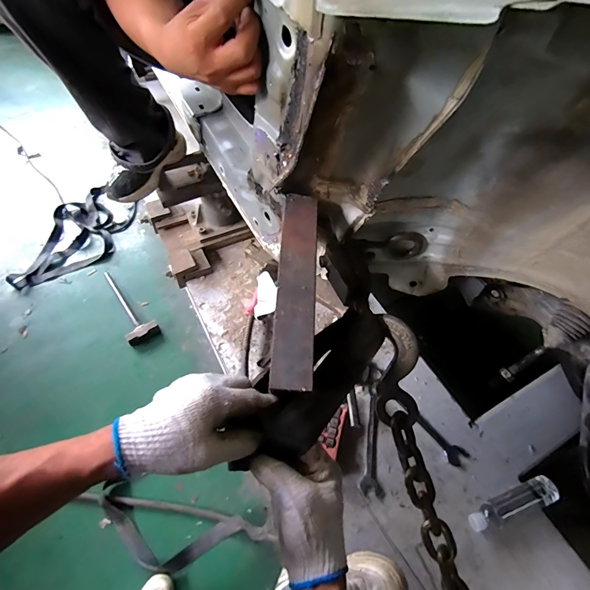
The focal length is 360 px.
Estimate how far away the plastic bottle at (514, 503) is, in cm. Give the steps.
Opposite edges: (468, 521), (556, 486)
Actual size ≈ 20.6 cm
Apparent size = √((556 - 468)² + (521 - 486)²) = 95 px
Distance = focal length · actual size / apparent size = 360 · 20.6 / 95 = 78.1 cm
